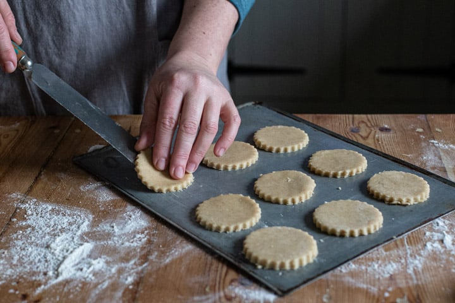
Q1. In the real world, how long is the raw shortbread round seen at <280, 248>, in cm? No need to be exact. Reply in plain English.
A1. Measured along its longest side, the raw shortbread round seen at <280, 248> is about 7 cm.

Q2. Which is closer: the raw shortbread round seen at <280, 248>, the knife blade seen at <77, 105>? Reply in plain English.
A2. Of the raw shortbread round seen at <280, 248> and the knife blade seen at <77, 105>, the one in front from the camera's view is the raw shortbread round.

